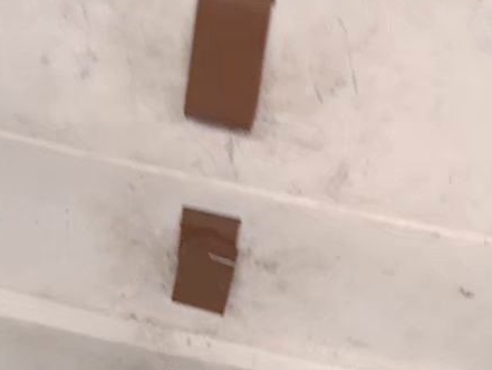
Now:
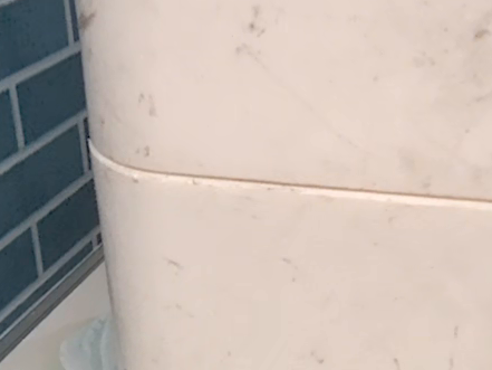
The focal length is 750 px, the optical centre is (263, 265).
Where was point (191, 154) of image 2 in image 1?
out of view
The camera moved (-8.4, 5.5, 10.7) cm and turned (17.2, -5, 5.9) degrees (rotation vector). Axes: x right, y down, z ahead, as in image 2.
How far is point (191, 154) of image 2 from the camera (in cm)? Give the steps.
Match in image 1: out of view, so can't triangulate
Depth by eye ~ 14.6 cm
